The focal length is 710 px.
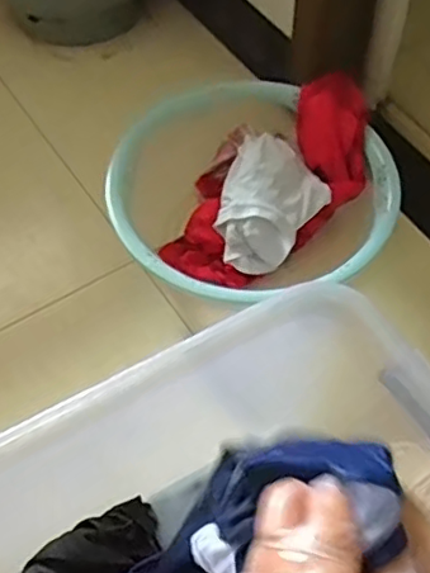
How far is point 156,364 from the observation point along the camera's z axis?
628mm

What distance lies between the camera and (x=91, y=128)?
1.181 meters

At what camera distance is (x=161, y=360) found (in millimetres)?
630

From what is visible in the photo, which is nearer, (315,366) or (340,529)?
(340,529)

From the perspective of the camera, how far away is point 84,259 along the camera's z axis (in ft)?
3.366

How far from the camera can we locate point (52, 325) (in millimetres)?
969

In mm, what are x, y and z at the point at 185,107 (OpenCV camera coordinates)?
(-41, -256, 1045)

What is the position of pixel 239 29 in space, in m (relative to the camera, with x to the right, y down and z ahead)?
(0.041, -0.425, 1.215)

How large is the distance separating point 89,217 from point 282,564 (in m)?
0.850

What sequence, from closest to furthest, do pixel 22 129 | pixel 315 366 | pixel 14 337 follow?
pixel 315 366 → pixel 14 337 → pixel 22 129

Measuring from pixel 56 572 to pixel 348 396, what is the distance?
0.382m

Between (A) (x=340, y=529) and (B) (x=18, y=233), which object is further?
(B) (x=18, y=233)

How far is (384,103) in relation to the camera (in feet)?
4.058

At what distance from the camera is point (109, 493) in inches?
30.74

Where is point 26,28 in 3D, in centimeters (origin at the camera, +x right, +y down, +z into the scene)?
(-32.5, -44.4, 128.8)

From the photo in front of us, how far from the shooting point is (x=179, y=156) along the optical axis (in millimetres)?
1066

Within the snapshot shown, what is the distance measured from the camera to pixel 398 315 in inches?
39.07

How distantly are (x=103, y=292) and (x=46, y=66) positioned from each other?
0.487 meters

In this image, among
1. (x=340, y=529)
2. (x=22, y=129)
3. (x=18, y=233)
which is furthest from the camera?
(x=22, y=129)

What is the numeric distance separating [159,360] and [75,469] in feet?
0.733

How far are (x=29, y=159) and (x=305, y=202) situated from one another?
1.500 feet

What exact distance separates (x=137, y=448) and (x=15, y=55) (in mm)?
785

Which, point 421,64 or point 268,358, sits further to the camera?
point 421,64
